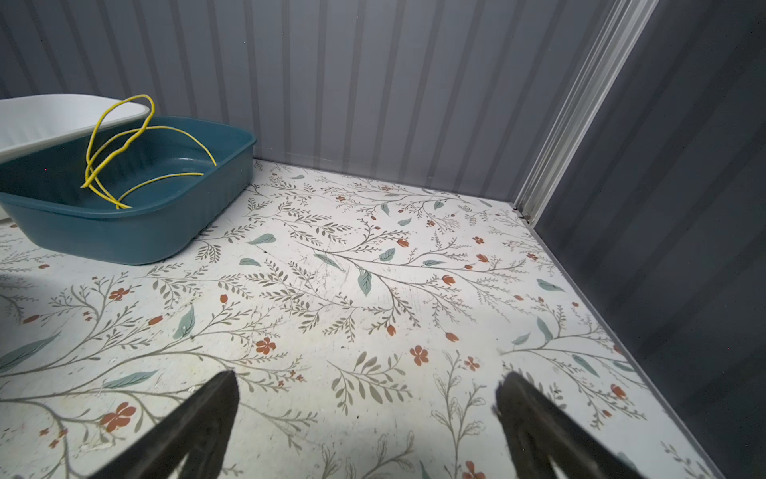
What's the spacing between the jaw tips and the teal bin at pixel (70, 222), in centimeters? Roughly is fine.
=> About 28 cm
